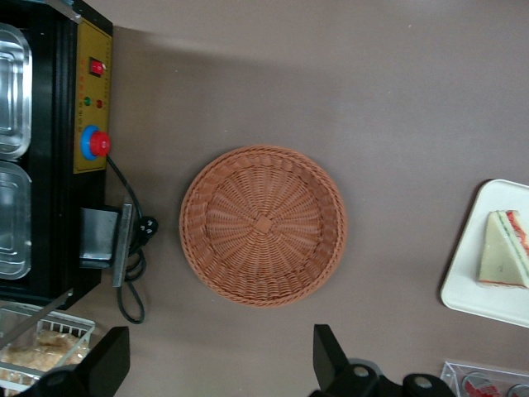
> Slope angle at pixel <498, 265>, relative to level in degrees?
around 58 degrees
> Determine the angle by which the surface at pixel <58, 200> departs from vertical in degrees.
around 43 degrees
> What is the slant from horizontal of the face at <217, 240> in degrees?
around 3 degrees
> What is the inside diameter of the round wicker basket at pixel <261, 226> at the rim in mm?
around 271 mm
